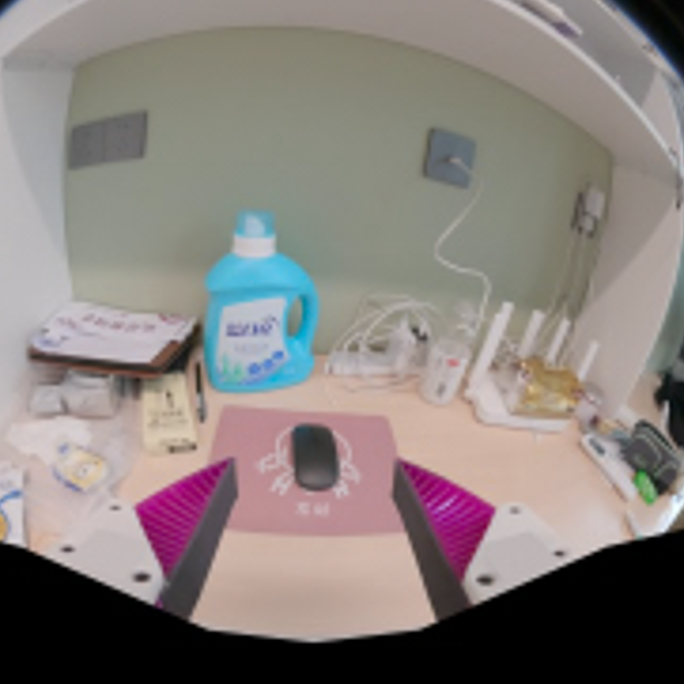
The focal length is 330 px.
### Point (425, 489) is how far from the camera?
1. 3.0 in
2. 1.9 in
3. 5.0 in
3. 5.0 in

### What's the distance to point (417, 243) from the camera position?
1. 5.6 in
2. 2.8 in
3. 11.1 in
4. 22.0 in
4. 22.0 in

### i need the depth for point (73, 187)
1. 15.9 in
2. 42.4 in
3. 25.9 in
1. 15.9 in

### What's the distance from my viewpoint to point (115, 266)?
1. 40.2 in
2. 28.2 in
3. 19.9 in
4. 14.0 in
3. 19.9 in

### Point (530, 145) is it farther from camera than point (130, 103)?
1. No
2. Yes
2. Yes

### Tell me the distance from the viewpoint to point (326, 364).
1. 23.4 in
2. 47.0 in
1. 23.4 in

